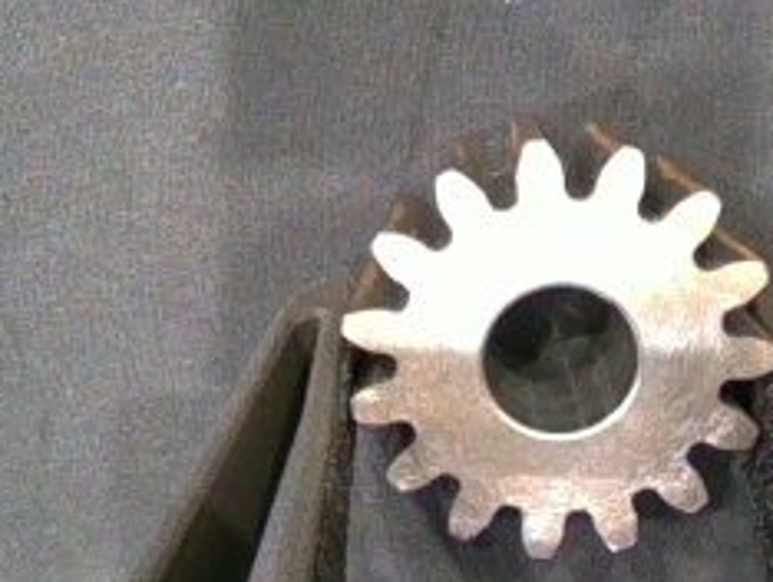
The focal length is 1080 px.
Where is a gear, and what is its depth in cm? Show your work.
Location: (566, 352)
Opposite edges: (478, 185), (638, 489)
Apparent size = sqrt((638 - 478)^2 + (489 - 185)^2) = 344 px
Physical size: about 3.6 cm
Depth = focal length * physical size / apparent size = 1080 * 3.6 / 344 = 11.3 cm
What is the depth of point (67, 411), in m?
0.131
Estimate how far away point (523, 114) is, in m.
0.120
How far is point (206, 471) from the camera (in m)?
0.092
